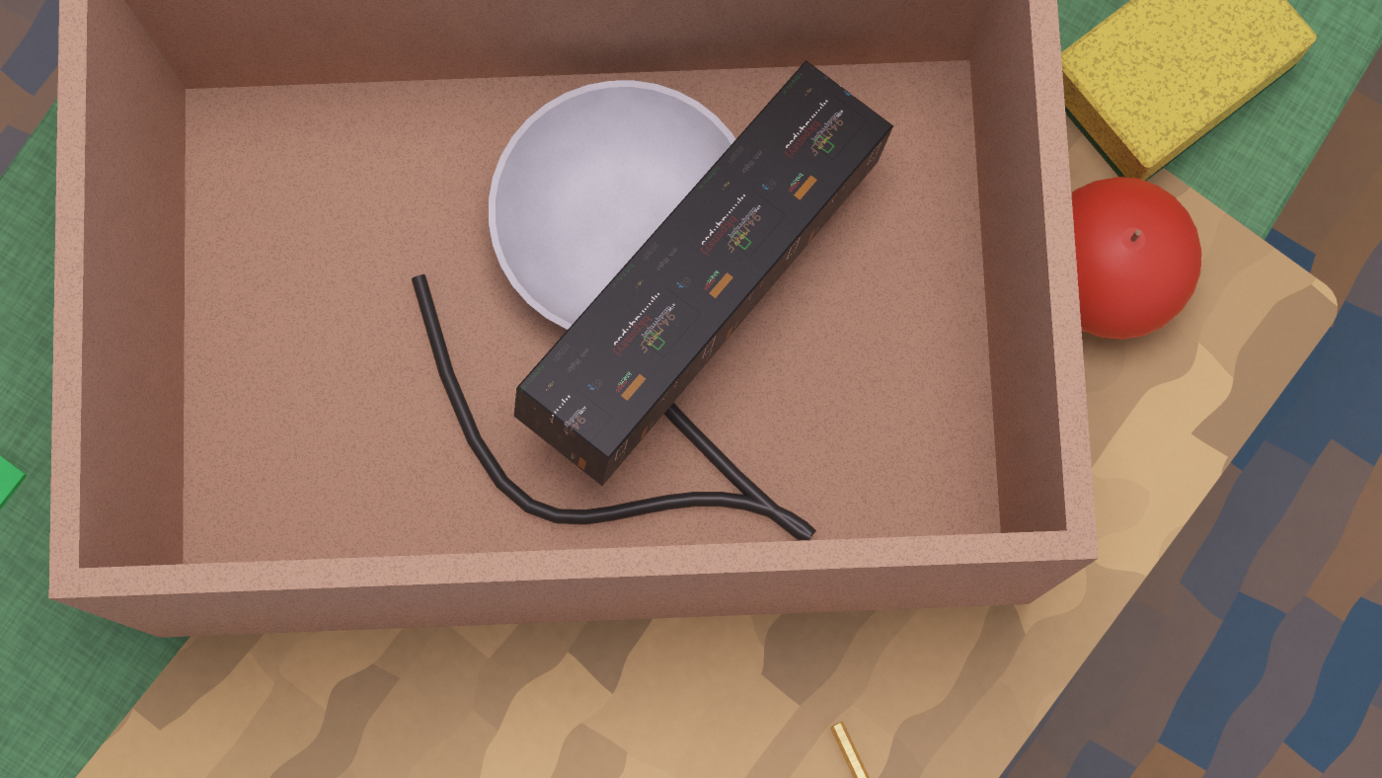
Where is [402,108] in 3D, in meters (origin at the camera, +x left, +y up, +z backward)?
(0.132, 0.128, -1.013)

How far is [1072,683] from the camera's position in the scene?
170.5 centimetres

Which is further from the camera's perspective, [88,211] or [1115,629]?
[1115,629]

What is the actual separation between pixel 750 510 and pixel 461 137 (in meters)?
0.216

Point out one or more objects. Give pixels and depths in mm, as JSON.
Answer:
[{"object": "bowl", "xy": [594, 187], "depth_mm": 1001}, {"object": "sponge", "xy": [1175, 74], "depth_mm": 980}]

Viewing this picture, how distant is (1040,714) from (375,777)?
289mm

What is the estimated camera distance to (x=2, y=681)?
0.969 m

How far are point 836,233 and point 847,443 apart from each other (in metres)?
0.096

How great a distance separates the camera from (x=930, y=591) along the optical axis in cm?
90.2

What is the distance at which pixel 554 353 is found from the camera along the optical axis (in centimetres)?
89.5

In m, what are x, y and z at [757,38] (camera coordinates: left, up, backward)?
(-0.029, 0.154, -0.978)

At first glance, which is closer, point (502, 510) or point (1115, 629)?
point (502, 510)

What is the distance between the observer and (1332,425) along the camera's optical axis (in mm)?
1744

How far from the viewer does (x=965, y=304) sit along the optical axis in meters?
0.995

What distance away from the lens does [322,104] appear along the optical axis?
1013mm

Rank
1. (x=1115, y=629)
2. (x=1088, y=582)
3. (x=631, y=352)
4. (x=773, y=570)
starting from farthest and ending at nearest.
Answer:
1. (x=1115, y=629)
2. (x=1088, y=582)
3. (x=631, y=352)
4. (x=773, y=570)

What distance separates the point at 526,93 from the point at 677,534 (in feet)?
0.703

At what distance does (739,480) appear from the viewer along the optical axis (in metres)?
0.973
